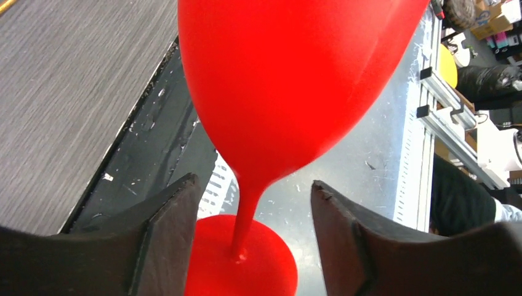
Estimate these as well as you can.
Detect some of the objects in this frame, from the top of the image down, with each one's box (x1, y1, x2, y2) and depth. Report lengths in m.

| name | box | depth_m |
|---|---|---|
| red plastic wine glass | [179, 0, 428, 296] | 0.075 |
| cardboard box | [471, 0, 513, 39] | 3.137 |
| black bag | [456, 65, 521, 103] | 2.515 |

